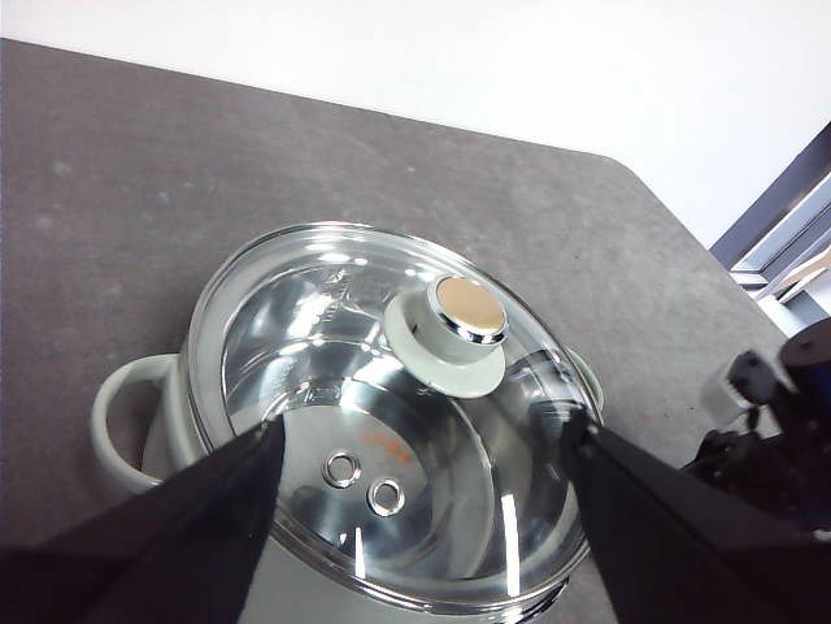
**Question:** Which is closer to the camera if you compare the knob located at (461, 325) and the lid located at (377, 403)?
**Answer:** Should be the knob.

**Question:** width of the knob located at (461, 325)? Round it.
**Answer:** Looks like 2 inches.

